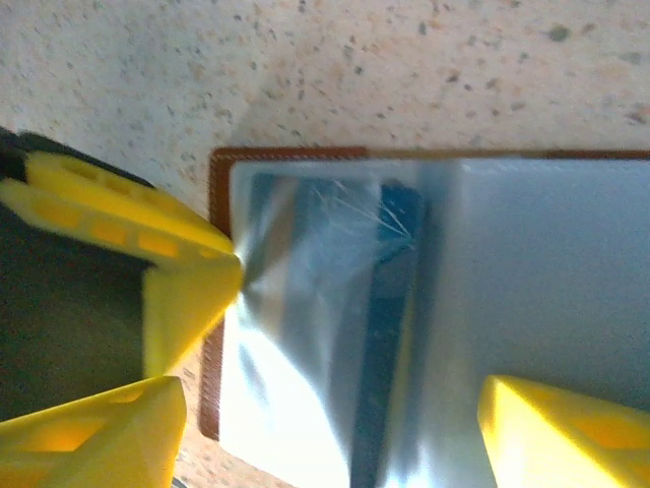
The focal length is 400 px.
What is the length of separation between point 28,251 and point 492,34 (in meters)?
0.109

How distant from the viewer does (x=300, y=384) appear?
0.373ft

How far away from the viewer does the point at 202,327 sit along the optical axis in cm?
11.0

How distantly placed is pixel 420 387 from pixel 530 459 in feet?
0.101

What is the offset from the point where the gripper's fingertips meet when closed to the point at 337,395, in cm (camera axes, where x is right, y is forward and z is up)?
(0.2, 1.4, -0.5)

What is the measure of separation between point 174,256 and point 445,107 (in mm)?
78

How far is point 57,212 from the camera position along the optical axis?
90 mm

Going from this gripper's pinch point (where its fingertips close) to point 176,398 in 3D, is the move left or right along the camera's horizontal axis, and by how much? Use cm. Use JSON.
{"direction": "left", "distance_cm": 3.5}

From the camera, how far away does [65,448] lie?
2.88 inches

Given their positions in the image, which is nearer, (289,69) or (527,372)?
(527,372)

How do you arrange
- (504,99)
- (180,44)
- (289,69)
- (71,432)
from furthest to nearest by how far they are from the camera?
(180,44), (289,69), (504,99), (71,432)

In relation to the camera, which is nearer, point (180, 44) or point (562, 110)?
point (562, 110)

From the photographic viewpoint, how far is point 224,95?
0.132 metres

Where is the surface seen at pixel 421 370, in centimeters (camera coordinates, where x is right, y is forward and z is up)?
(2.4, 9.9, -3.0)

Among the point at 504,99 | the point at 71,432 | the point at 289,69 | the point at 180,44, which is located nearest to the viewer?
the point at 71,432

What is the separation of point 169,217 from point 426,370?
8.6cm

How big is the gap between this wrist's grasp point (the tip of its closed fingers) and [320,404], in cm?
2.0

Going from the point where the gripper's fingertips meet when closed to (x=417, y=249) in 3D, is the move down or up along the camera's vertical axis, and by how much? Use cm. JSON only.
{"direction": "up", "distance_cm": 3.4}

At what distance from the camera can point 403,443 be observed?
0.103m

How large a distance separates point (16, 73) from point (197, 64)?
124mm

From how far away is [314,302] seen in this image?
10.8 centimetres

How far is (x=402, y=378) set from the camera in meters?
0.101

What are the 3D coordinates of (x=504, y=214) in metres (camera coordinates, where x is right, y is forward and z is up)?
(0.039, 0.086, 0.007)

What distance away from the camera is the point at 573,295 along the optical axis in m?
0.081

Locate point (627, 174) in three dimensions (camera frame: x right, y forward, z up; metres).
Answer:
(0.059, 0.077, 0.014)
